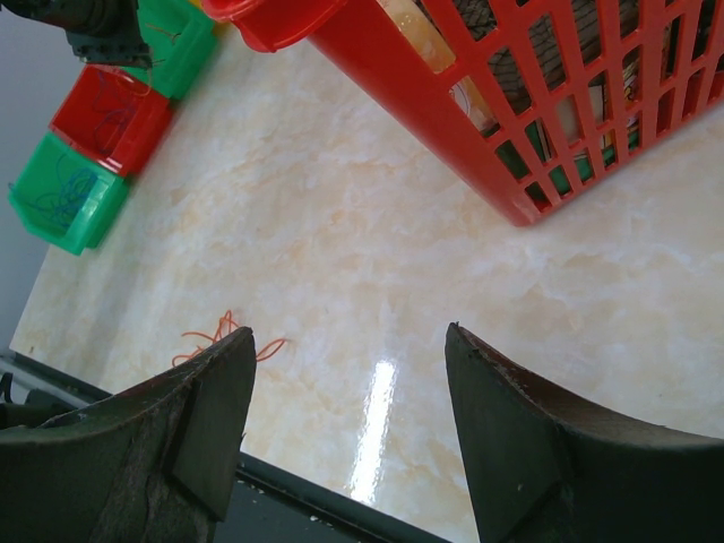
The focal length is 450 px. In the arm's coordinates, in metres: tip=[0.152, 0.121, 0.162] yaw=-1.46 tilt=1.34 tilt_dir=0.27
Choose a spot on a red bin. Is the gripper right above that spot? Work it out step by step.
Red bin: at (625, 91)
Spot straight below the gripper: (492, 396)
Gap right in the image: about 0.103 m
Gap up in the image: about 0.118 m
Image right, in the arm's axes = (cos(yaw), sin(yaw)) = (cos(-1.46), sin(-1.46)) = (0.111, -0.994)
Image up, in the arm's axes = (-sin(yaw), cos(yaw)) = (0.994, 0.111)
Move = gap right * image right + gap up * image up = 0.103 * (0.111, -0.994) + 0.118 * (0.994, 0.111) = (0.129, -0.089) m
New position = tip + move = (0.152, 0.121) + (0.129, -0.089) = (0.281, 0.032) m
Length of the move = sqrt(0.129^2 + (-0.089)^2) = 0.157 m
Lined up (within 0.02 m)? 0.157 >= 0.02, so no
